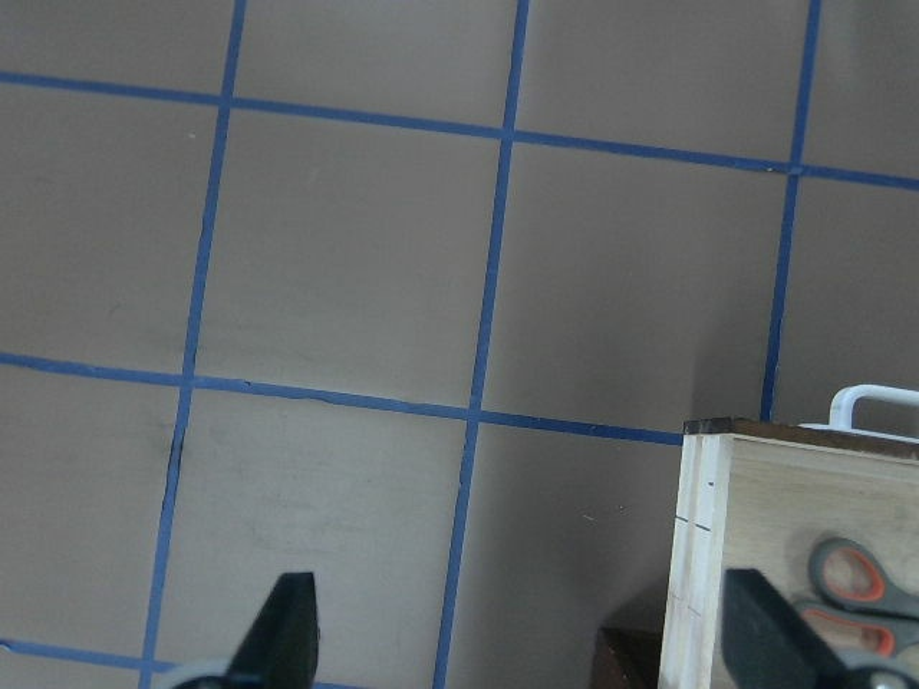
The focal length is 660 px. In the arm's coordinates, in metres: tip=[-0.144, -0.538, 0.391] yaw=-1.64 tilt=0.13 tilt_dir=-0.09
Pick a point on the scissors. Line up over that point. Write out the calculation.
Scissors: at (869, 613)
Where the gripper would land: (477, 426)
Error right in the picture ≈ 0.248 m
Error up in the picture ≈ -0.110 m
Picture right, in the arm's axes = (cos(yaw), sin(yaw)) = (cos(-1.64), sin(-1.64)) = (-0.069, -0.998)
Picture up, in the arm's axes = (-sin(yaw), cos(yaw)) = (0.998, -0.069)
Move = error right · picture right + error up · picture up = 0.248 · (-0.069, -0.998) + (-0.110) · (0.998, -0.069) = (-0.127, -0.240) m
New position = tip + move = (-0.144, -0.538) + (-0.127, -0.240) = (-0.271, -0.778) m
Length of the move = √((-0.127)² + (-0.240)²) = 0.272 m
Lined up before moving (within 0.02 m)? 0.272 ≥ 0.02, so no
